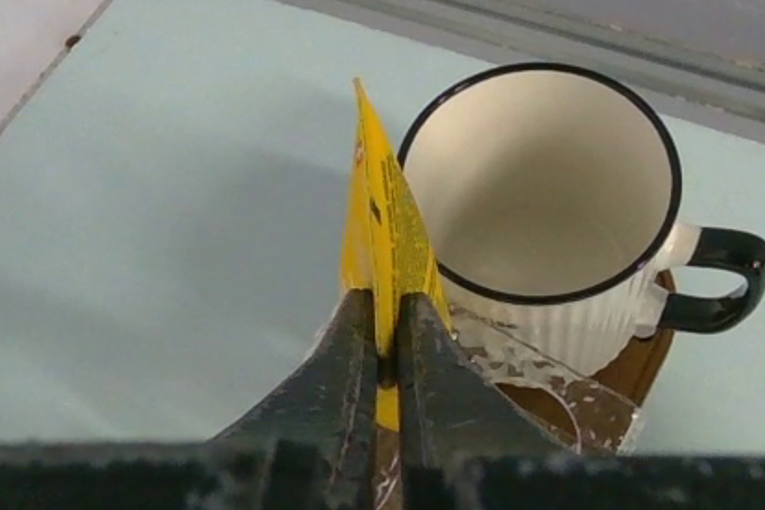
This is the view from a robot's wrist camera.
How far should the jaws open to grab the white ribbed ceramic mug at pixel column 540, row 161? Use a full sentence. The breadth of the white ribbed ceramic mug at pixel column 540, row 161 is about 113 millimetres.
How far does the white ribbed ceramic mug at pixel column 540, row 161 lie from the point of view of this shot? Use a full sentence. From where the picture was taken, the white ribbed ceramic mug at pixel column 540, row 161 is about 296 millimetres away.
